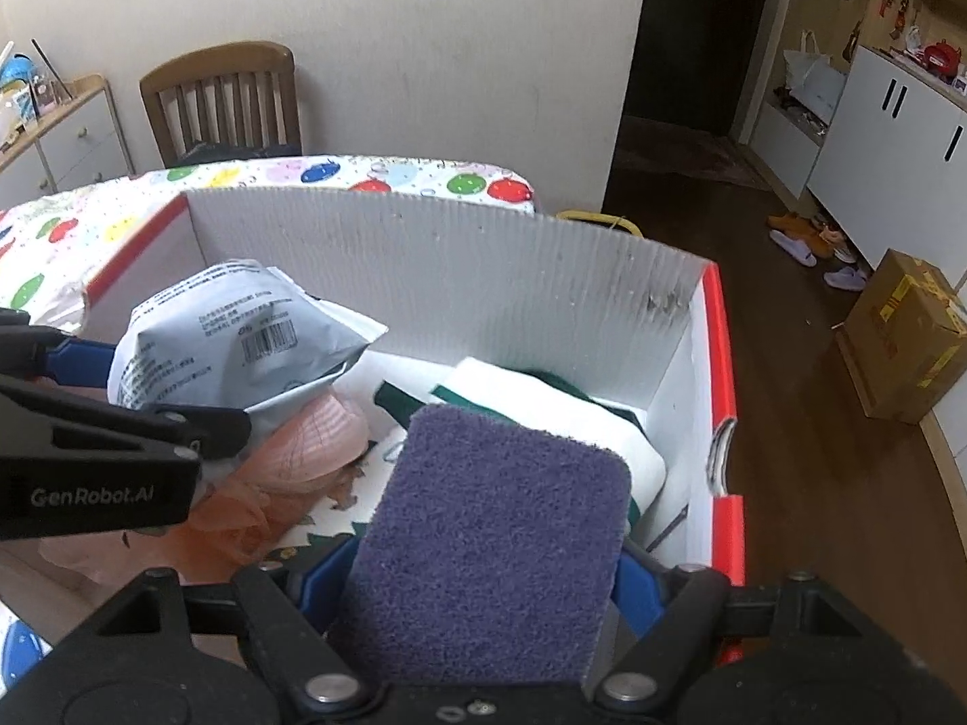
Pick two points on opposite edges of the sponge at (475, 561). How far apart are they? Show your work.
Actual size ≈ 6.2 cm
Edge pixels: (368, 530), (607, 600)
Size in the image = √((607 - 368)² + (600 - 530)²) = 249 px
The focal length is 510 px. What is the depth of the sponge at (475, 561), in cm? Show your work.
Depth = focal length · actual size / size in the image = 510 · 6.2 / 249 = 12.7 cm
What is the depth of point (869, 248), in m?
1.442
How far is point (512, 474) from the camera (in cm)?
13.1
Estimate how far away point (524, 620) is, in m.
0.113
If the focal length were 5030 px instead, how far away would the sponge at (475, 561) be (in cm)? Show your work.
Depth = focal length · actual size / size in the image = 5030 · 6.2 / 249 = 125.2 cm
